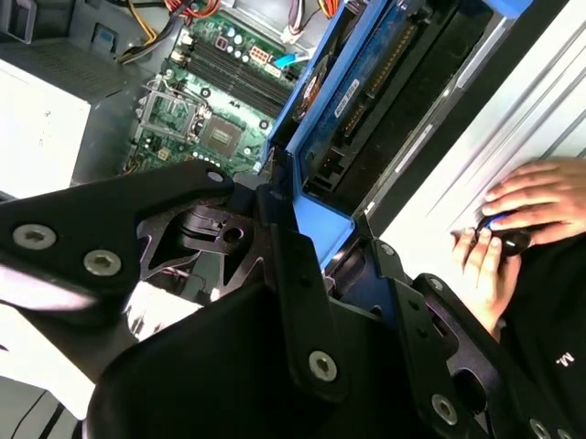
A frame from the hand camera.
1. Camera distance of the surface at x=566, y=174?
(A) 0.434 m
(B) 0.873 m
(A) 0.434 m
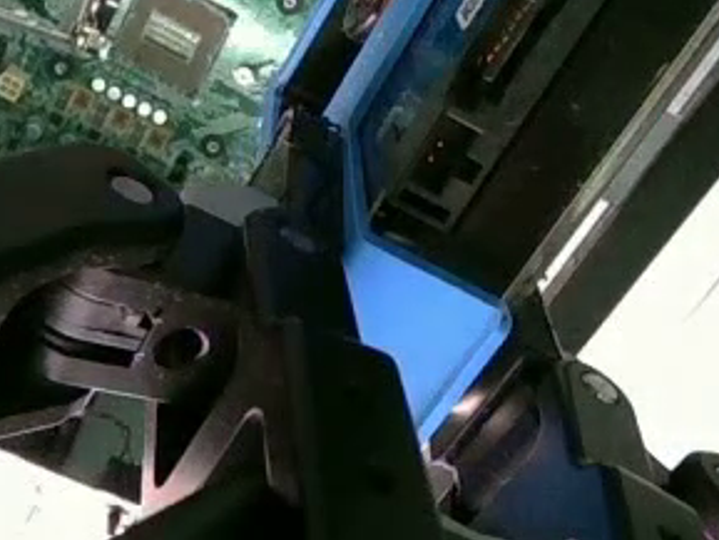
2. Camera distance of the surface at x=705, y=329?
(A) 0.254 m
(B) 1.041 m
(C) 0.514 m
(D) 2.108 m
(C) 0.514 m
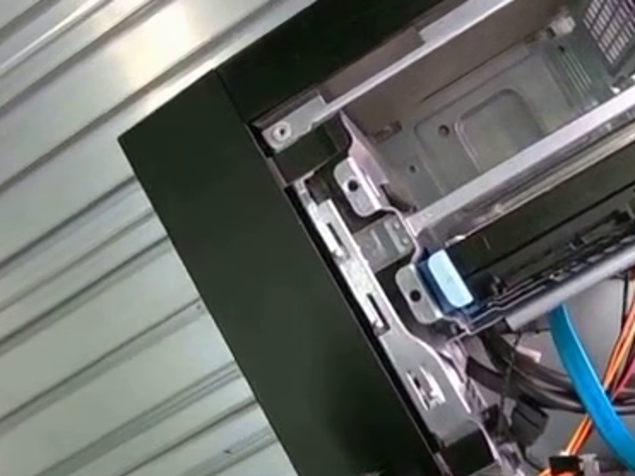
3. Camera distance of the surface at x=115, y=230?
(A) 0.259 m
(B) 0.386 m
(B) 0.386 m
